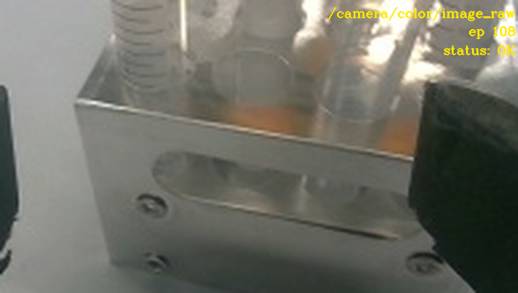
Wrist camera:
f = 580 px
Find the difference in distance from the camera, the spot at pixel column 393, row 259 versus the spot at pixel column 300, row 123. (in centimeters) 2.2
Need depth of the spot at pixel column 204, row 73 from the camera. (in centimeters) 13.9
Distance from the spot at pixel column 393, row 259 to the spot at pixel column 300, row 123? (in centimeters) 4.7
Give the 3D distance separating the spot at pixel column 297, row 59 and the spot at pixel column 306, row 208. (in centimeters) 3.7
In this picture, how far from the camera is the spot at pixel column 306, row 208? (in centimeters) 14.8
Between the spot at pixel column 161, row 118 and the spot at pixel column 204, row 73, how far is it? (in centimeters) 1.7
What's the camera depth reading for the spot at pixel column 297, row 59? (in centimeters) 14.4
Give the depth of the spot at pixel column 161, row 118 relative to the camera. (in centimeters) 12.9
